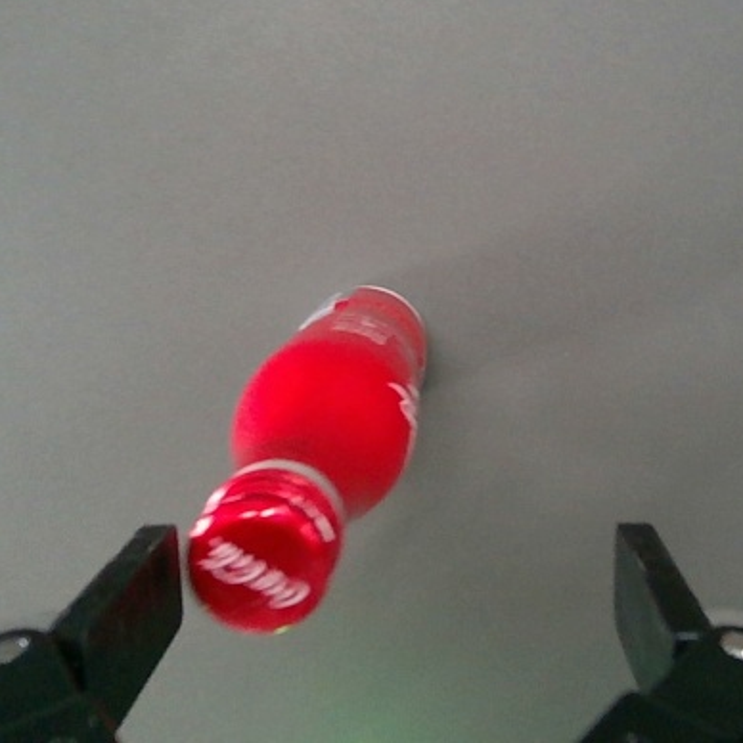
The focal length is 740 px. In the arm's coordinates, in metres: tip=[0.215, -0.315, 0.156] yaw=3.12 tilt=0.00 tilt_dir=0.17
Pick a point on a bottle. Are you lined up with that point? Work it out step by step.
Bottle: pixel (326, 412)
Going straight down, the gripper lands at: (397, 490)
Gap right in the picture ≈ -0.016 m
Gap up in the picture ≈ 0.021 m
Picture right, in the arm's axes = (cos(yaw), sin(yaw)) = (cos(3.12), sin(3.12)) = (-1.000, 0.022)
Picture up, in the arm's axes = (-sin(yaw), cos(yaw)) = (-0.022, -1.000)
Move = gap right × picture right + gap up × picture up = -0.016 × (-1.000, 0.022) + 0.021 × (-0.022, -1.000) = (0.016, -0.021) m
Target = tip + move = (0.215, -0.315) + (0.016, -0.021) = (0.231, -0.336) m
Length of the move = √(0.016² + (-0.021)²) = 0.026 m
Lined up (within 0.02 m)? 0.026 ≥ 0.02, so no
